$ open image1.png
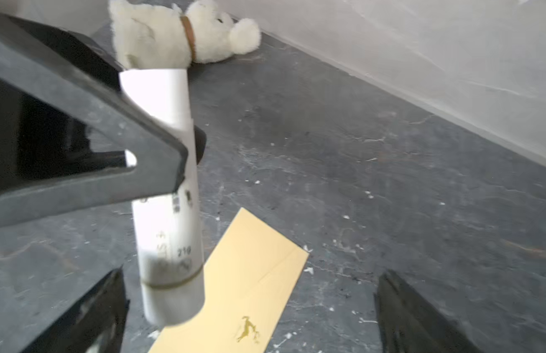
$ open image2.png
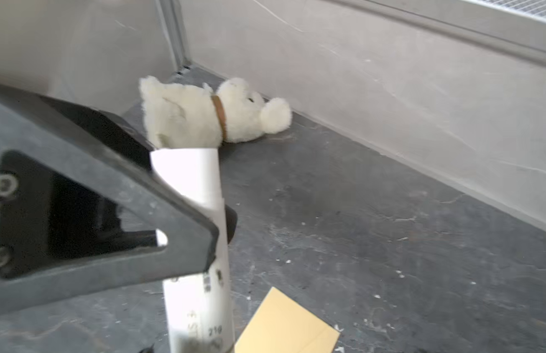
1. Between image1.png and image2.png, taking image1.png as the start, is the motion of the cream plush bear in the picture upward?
no
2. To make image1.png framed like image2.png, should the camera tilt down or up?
up
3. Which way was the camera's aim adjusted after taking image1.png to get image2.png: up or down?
up
